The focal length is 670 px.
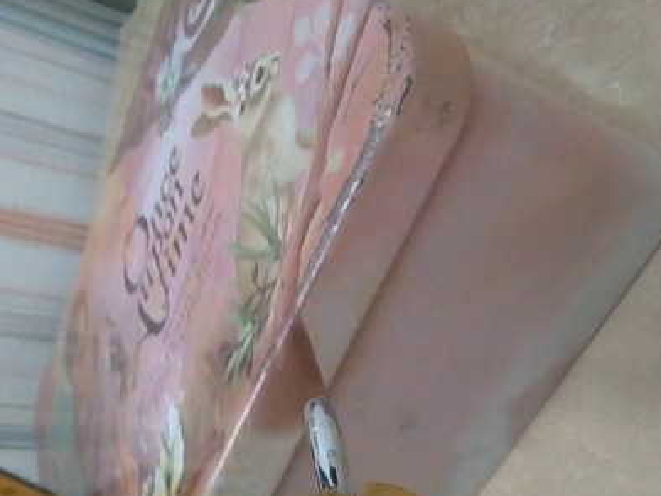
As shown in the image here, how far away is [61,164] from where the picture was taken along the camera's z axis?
762mm

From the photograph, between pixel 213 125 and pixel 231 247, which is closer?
pixel 231 247

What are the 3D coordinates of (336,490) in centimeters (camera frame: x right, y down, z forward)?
(0.1, 3.3, 8.8)

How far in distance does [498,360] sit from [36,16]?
0.758 meters

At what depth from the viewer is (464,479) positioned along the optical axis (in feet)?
0.590

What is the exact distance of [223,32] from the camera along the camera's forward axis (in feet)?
0.602

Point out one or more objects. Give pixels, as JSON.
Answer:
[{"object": "silvery shackle", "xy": [324, 451]}]

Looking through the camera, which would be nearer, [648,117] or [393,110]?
[393,110]

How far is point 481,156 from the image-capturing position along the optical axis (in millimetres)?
118

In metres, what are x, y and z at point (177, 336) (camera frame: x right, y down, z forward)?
(-0.040, 0.023, 0.172)

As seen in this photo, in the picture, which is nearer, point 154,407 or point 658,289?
point 658,289

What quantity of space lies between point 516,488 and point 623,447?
0.113 ft

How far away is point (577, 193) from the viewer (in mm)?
133

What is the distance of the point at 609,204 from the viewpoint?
0.139m

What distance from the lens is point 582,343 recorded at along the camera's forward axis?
0.166m

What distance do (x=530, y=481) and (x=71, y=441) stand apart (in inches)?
6.81

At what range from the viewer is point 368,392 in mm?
141

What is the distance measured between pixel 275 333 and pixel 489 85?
59 mm
